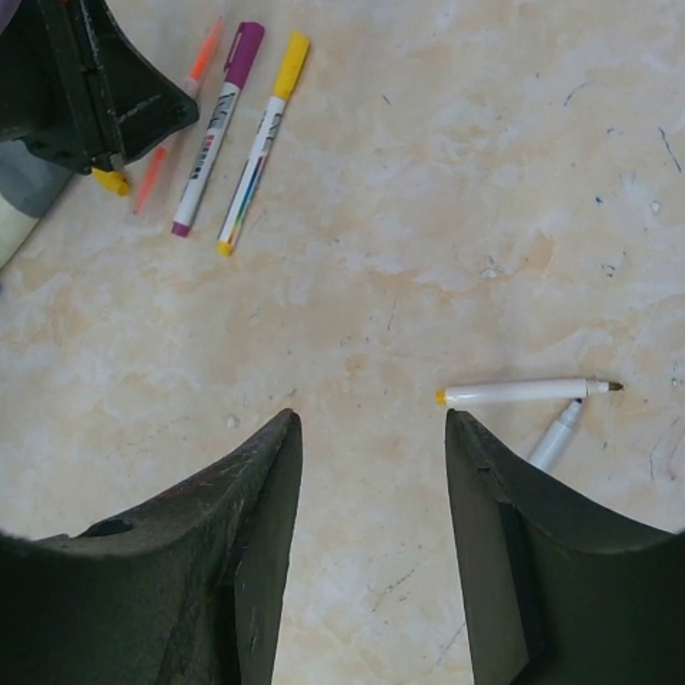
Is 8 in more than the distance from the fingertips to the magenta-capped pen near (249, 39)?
no
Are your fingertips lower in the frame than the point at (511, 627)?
no
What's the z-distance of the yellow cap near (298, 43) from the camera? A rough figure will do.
13 in
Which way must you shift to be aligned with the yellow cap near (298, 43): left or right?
left
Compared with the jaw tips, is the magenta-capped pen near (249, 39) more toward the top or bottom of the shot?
top
